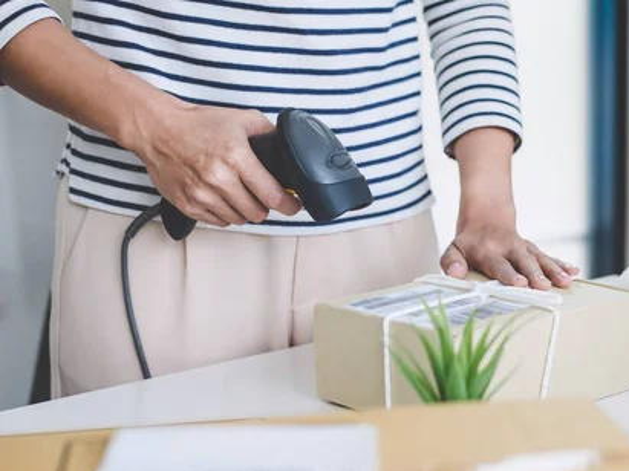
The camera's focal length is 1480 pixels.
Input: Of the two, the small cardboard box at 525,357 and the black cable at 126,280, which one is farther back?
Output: The black cable
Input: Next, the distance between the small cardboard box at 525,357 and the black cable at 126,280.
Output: 46.1 cm
